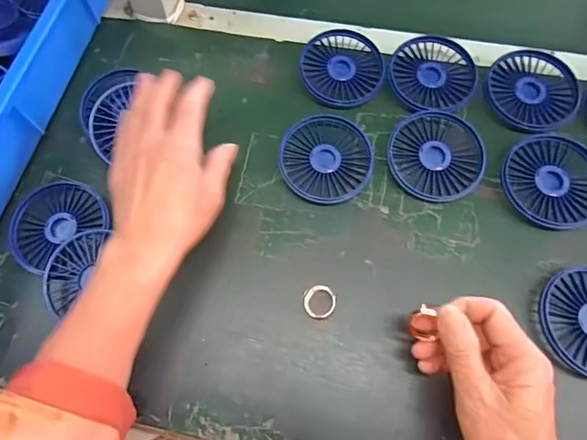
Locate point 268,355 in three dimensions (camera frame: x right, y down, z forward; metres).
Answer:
(-0.022, 0.112, 0.372)

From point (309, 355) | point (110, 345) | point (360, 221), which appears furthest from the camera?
point (360, 221)

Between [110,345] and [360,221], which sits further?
[360,221]

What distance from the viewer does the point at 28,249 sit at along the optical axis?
0.392m

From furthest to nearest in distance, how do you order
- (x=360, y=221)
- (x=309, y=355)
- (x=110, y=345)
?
(x=360, y=221), (x=309, y=355), (x=110, y=345)

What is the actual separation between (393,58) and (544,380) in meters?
0.312

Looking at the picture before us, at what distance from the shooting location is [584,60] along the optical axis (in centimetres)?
47.0

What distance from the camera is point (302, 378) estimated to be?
14.44 inches

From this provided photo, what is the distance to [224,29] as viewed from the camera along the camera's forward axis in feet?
1.590

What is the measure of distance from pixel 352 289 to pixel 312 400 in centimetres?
9.5

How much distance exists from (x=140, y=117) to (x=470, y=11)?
75.9cm

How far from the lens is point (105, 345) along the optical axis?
0.285 meters

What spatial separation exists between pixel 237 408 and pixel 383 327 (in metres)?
0.137

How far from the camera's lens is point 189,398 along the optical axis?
1.179 ft

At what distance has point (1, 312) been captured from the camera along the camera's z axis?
378 mm

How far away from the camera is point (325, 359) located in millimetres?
370

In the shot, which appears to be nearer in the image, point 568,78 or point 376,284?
point 376,284

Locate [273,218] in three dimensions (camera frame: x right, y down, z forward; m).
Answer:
(-0.019, -0.002, 0.410)

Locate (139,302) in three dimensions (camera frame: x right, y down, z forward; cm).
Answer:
(-10.6, 5.6, 30.0)

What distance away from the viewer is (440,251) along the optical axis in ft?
1.319

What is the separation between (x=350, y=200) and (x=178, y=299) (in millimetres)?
179

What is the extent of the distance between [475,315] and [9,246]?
397 millimetres

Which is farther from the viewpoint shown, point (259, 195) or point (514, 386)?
point (259, 195)
